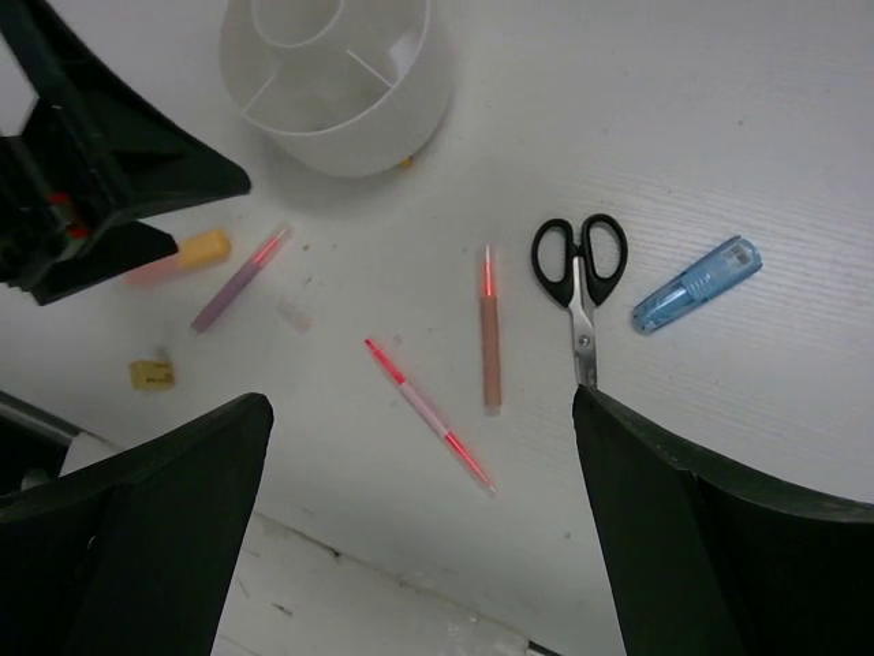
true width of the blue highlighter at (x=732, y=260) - 2.4 cm
